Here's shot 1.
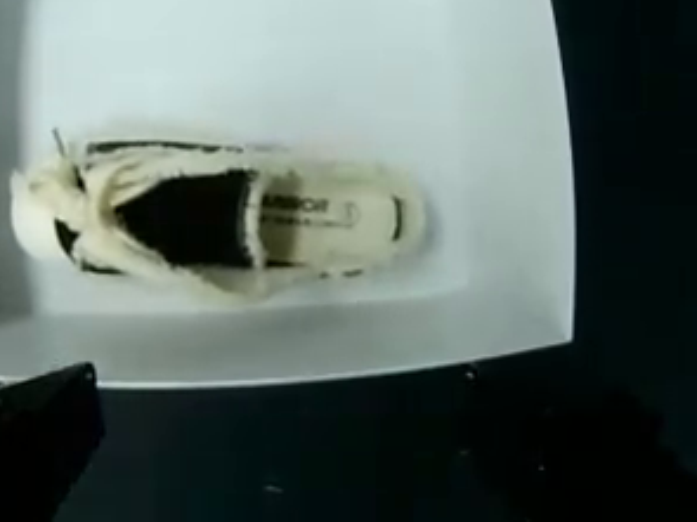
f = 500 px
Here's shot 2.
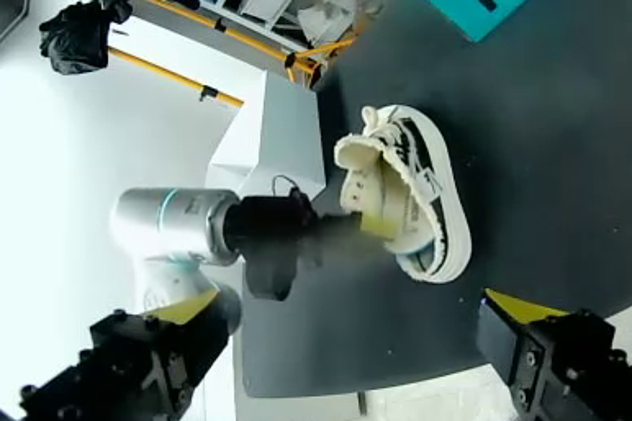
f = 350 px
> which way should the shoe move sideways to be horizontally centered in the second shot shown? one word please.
Left
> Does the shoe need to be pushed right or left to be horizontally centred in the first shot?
Right
